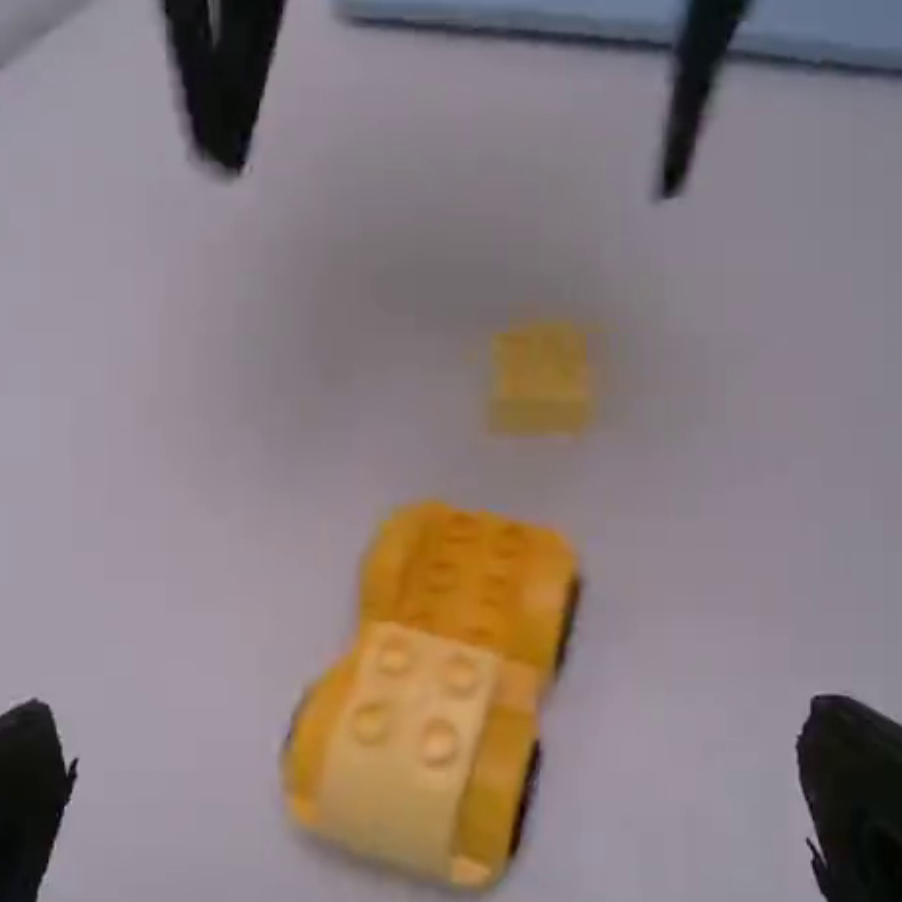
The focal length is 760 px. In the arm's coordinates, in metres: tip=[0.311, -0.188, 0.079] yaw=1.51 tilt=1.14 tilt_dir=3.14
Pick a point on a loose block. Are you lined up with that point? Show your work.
Loose block: at (542, 376)
Going straight down, the gripper lands at: (492, 881)
Gap right in the picture ≈ 0.026 m
Gap up in the picture ≈ 0.153 m
Picture right, in the arm's axes = (cos(yaw), sin(yaw)) = (cos(1.51), sin(1.51)) = (0.061, 0.998)
Picture up, in the arm's axes = (-sin(yaw), cos(yaw)) = (-0.998, 0.061)
Move = gap right × picture right + gap up × picture up = 0.026 × (0.061, 0.998) + 0.153 × (-0.998, 0.061) = (-0.151, 0.035) m
New position = tip + move = (0.311, -0.188) + (-0.151, 0.035) = (0.160, -0.153) m
Distance to move = √((-0.151)² + 0.035²) = 0.155 m
Lined up (within 0.02 m)? 0.155 ≥ 0.02, so no
